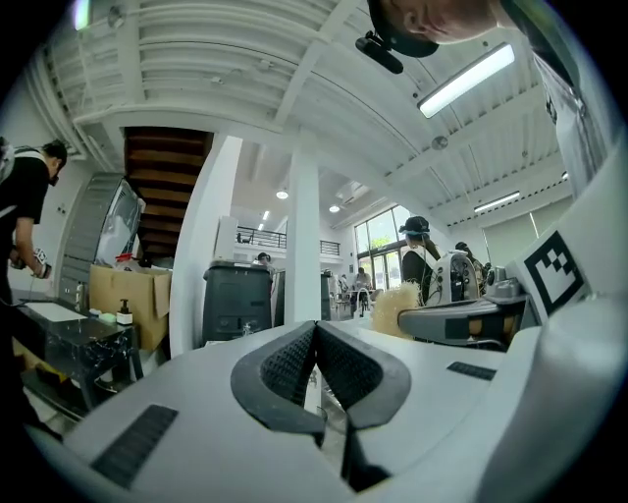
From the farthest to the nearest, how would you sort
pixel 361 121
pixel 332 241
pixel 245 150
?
1. pixel 332 241
2. pixel 245 150
3. pixel 361 121

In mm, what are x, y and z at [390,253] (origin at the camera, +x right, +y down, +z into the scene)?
(2513, 19, 4475)

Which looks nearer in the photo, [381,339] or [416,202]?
[381,339]

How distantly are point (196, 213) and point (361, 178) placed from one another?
2458 mm

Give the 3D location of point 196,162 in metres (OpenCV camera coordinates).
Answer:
(-1.715, -1.352, 1.677)

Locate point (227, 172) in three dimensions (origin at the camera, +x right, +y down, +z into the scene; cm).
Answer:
(-133.5, -127.4, 198.3)

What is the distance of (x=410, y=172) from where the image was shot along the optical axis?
2222 millimetres

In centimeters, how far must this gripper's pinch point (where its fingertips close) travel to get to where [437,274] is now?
105.0

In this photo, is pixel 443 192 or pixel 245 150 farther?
pixel 443 192

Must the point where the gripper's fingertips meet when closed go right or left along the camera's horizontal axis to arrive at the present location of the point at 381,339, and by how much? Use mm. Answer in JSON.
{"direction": "right", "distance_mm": 31}

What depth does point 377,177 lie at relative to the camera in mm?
2498

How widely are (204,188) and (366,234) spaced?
4911mm

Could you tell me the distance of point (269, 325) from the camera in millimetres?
1302

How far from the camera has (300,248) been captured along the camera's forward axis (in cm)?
127.7

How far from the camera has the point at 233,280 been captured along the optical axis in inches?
48.83

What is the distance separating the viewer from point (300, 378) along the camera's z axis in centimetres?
8.2

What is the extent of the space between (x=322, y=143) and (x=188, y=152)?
2.014 metres

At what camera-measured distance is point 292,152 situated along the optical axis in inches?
69.36

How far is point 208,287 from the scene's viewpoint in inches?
45.46

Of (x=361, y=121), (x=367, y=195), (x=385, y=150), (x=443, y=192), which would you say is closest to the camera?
(x=361, y=121)

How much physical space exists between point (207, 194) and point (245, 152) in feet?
6.011

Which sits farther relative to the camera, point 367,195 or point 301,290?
point 367,195

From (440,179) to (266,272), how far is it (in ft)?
12.791

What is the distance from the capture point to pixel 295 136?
1647 mm

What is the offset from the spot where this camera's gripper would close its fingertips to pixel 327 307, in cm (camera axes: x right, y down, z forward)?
(16.9, 57.8, 157.3)

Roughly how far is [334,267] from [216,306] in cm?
412.3

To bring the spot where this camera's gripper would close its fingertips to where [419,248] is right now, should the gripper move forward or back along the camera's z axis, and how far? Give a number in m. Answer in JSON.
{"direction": "forward", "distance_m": 0.870}
